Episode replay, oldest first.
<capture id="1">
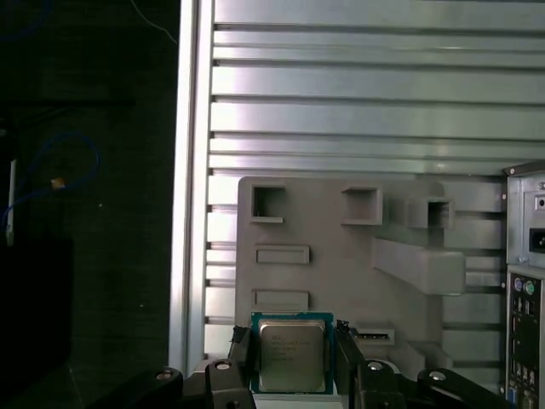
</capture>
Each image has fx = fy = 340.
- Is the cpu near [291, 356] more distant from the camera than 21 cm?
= No.
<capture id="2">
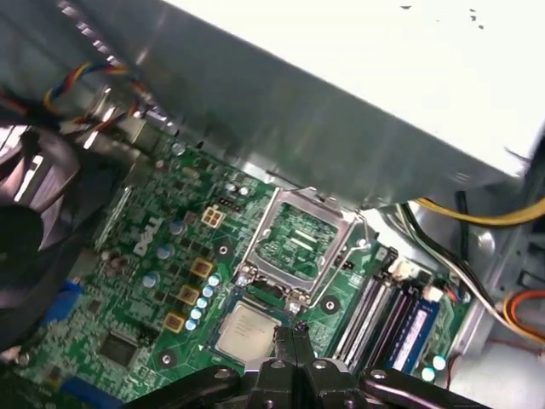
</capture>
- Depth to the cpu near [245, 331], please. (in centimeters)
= 20.4
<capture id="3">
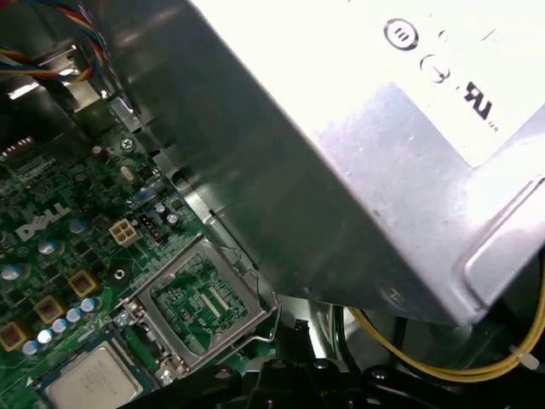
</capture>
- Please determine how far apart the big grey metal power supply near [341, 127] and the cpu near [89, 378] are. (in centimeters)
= 16.8
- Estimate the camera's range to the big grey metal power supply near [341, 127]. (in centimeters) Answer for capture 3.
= 5.2
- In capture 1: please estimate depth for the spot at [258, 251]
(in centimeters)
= 34.5
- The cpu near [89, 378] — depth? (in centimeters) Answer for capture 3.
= 15.5
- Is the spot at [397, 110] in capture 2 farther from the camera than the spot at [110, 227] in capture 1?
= No.
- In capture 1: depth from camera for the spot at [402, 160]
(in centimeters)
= 36.2
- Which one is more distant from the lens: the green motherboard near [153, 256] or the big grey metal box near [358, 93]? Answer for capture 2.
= green motherboard
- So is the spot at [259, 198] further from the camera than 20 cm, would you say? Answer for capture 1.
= Yes.
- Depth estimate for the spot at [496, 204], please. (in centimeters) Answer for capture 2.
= 22.9
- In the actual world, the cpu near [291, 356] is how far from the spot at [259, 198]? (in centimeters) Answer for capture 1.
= 21.6
